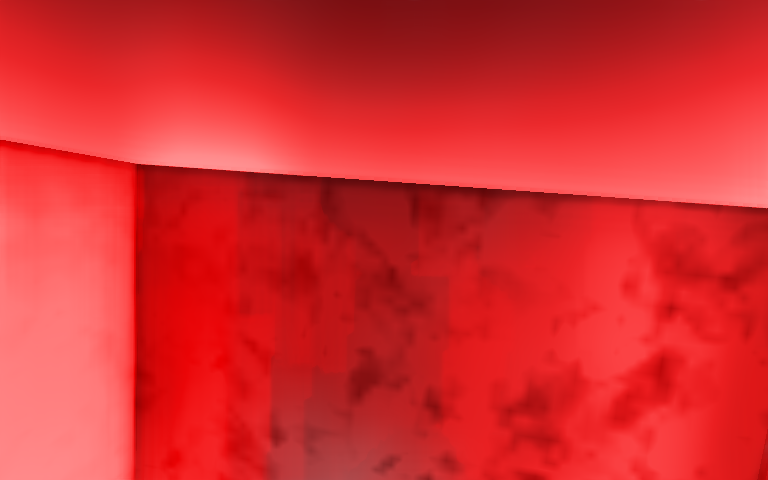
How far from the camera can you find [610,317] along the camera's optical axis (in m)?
0.184

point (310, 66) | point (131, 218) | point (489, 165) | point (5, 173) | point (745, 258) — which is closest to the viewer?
point (310, 66)

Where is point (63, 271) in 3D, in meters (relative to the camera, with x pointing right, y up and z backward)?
(-0.179, -0.018, -0.177)

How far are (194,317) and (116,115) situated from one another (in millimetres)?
175

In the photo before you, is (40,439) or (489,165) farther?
(40,439)

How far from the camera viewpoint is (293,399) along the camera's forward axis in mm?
214

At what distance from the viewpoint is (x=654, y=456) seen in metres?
0.187

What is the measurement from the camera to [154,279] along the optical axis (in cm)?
22.1

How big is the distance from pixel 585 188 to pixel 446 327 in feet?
0.354

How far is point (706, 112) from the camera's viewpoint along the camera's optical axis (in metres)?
0.047

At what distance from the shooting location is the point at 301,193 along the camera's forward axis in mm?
202

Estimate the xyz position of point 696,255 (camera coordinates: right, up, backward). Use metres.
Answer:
(0.173, -0.009, -0.176)

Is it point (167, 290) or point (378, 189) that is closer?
point (378, 189)

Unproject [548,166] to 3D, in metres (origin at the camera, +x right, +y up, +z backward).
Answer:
(0.052, 0.023, -0.101)

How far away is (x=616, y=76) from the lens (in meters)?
0.038

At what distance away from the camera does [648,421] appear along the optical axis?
0.610 feet

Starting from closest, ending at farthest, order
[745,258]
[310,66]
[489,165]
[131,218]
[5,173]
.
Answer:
1. [310,66]
2. [489,165]
3. [5,173]
4. [745,258]
5. [131,218]

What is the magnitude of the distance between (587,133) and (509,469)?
0.218 meters

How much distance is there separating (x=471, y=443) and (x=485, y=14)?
0.763 ft

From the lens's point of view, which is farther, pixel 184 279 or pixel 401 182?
pixel 184 279

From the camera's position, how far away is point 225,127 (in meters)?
0.083

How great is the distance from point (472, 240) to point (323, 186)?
98mm

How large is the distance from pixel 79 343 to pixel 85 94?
7.75 inches
